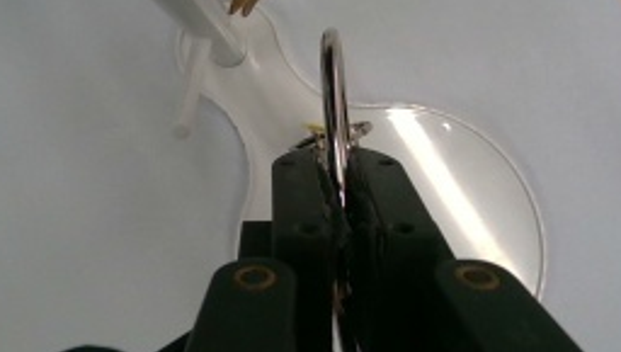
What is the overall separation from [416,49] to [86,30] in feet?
0.623

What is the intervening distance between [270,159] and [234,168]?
0.085ft

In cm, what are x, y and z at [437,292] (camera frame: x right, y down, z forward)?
(1.7, 1.6, 7.2)

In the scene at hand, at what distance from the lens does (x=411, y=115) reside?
0.962 feet

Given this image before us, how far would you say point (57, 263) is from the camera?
0.307m

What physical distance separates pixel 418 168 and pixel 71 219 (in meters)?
0.203

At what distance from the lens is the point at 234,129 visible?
11.81 inches

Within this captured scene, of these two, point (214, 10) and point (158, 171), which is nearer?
point (214, 10)

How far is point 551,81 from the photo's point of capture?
0.298m

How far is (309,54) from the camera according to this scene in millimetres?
296

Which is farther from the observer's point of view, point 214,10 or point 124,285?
point 124,285

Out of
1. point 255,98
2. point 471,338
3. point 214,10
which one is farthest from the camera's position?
point 255,98

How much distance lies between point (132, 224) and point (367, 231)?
24.5 cm

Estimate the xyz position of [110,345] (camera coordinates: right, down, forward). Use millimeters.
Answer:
(-119, 101, 309)

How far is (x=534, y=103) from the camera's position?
11.74 inches

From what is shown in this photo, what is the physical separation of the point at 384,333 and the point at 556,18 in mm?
272

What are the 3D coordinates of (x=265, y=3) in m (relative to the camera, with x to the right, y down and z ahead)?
(-0.026, -0.098, 0.297)

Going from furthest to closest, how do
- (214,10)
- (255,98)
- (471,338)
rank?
(255,98)
(214,10)
(471,338)

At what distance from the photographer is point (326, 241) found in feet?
0.269

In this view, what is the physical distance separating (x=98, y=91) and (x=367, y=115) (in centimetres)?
15.6

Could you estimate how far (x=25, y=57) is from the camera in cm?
29.9

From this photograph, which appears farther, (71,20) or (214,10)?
(71,20)

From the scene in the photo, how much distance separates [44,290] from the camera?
1.011 feet
